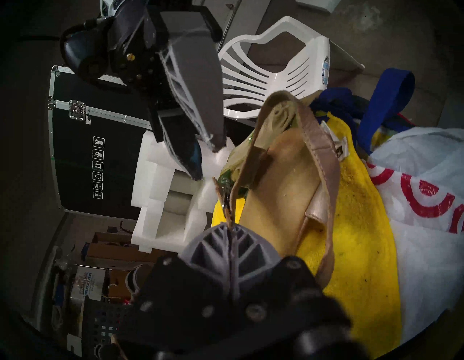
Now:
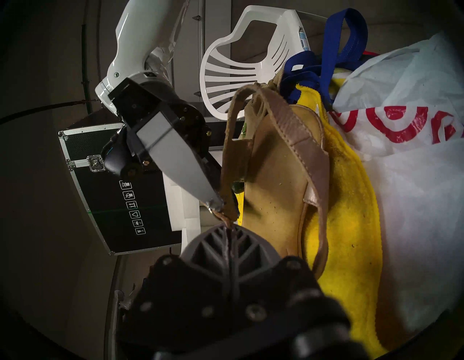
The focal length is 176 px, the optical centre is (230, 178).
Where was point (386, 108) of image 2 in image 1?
[421, 181]
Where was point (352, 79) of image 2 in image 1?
[396, 140]
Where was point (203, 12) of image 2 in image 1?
[238, 4]
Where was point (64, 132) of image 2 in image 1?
[58, 67]
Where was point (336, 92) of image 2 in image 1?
[376, 145]
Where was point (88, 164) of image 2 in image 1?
[69, 108]
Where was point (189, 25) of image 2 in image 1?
[219, 9]
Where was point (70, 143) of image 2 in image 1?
[60, 81]
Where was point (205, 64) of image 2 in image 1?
[223, 53]
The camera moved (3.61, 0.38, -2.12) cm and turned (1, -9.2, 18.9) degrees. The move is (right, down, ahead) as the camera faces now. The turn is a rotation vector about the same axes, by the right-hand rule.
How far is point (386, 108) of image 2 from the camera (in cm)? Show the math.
In image 1: (421, 181)
Lens distortion: too large to triangulate
Depth ≈ 9.2 cm
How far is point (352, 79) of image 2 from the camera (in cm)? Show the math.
In image 1: (396, 140)
Lens distortion: too large to triangulate
Depth ≈ 11.3 cm
